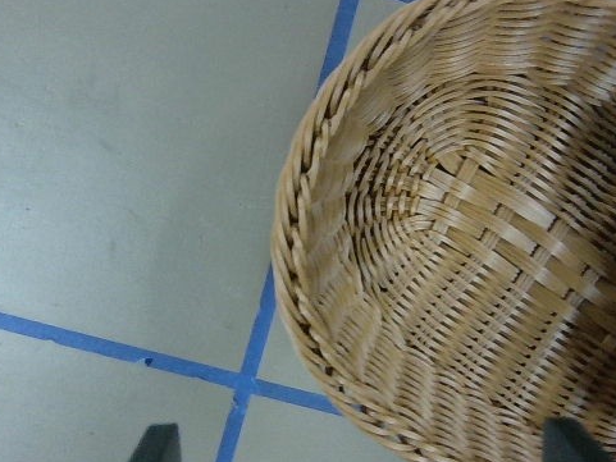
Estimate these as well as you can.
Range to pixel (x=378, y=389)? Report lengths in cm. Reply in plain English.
Maybe 29.5 cm.
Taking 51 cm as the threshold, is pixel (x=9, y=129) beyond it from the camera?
no
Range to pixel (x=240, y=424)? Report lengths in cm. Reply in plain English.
35.7 cm from the camera.
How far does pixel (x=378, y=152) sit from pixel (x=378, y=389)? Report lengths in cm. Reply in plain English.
They're about 12.2 cm apart.
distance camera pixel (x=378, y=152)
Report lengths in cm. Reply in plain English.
Roughly 31.8 cm from the viewpoint.
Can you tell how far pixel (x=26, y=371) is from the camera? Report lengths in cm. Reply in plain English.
Maybe 34.8 cm.
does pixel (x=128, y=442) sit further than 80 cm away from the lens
no
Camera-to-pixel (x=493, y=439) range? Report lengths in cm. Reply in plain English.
Looks like 32.4 cm.
